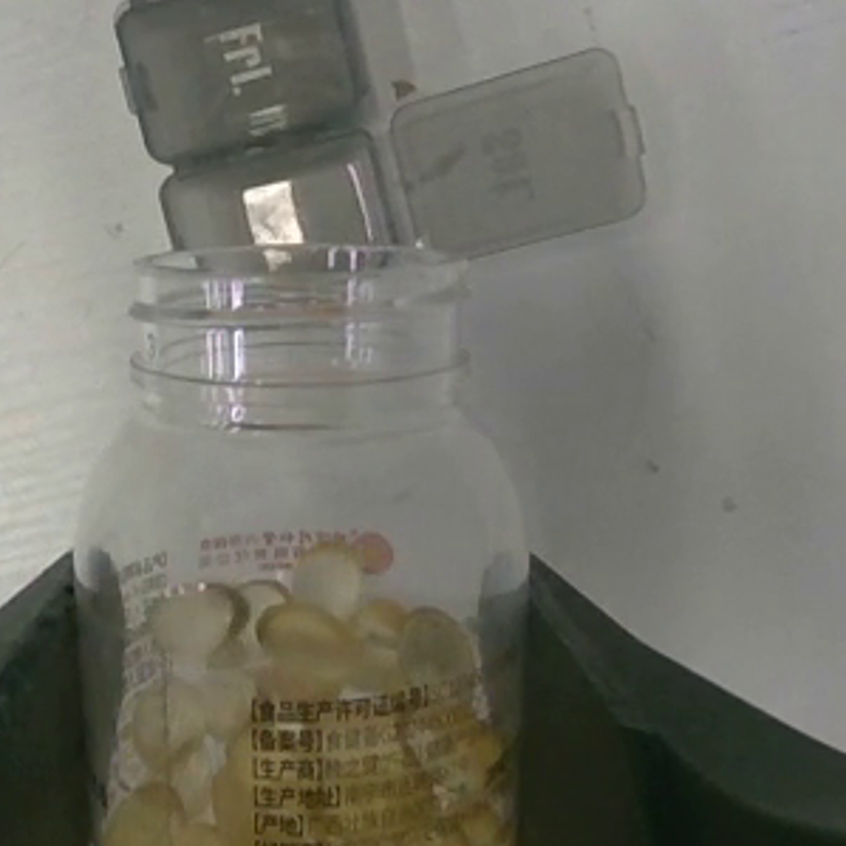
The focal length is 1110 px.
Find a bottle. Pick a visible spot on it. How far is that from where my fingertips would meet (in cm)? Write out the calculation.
Where the fingertips would meet: at (307, 574), depth ≈ 14.9 cm
Bottle: at (304, 555), depth ≈ 10.7 cm
Ahead = object depth − fingertip depth = 10.7 − 14.9 = -4.2 cm
Right of the fingertips ≈ 0.0 cm
Down from the fingertips ≈ -0.7 cm
Total distance = √(ahead² + right² + down²) = √((-4.2)² + 0.0² + (-0.7)²) = 4.3 cm
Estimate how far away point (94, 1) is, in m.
0.207
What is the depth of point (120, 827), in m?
0.116
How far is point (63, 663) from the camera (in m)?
0.114
